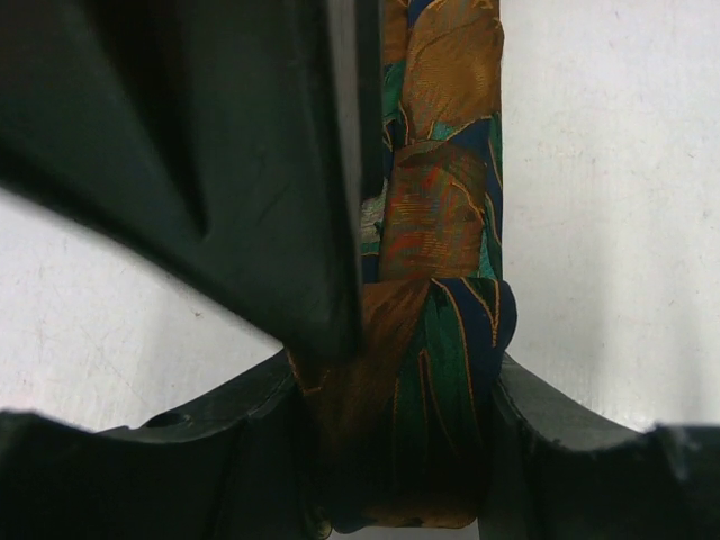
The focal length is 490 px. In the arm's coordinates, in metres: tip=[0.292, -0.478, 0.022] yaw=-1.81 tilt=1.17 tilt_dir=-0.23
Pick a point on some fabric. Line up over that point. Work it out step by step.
Fabric: pixel (396, 405)
Where the gripper would land: (402, 331)
Gap right in the picture ~ 0.002 m
Gap up in the picture ~ -0.023 m
Picture right, in the arm's axes = (cos(yaw), sin(yaw)) = (cos(-1.81), sin(-1.81)) = (-0.237, -0.972)
Picture up, in the arm's axes = (-sin(yaw), cos(yaw)) = (0.972, -0.237)
Move = gap right * picture right + gap up * picture up = 0.002 * (-0.237, -0.972) + (-0.023) * (0.972, -0.237) = (-0.023, 0.004) m
New position = tip + move = (0.292, -0.478) + (-0.023, 0.004) = (0.269, -0.474) m
Distance to move = sqrt((-0.023)**2 + 0.004**2) = 0.023 m
Lined up to begin with (within 0.02 m)? 0.023 >= 0.02, so no
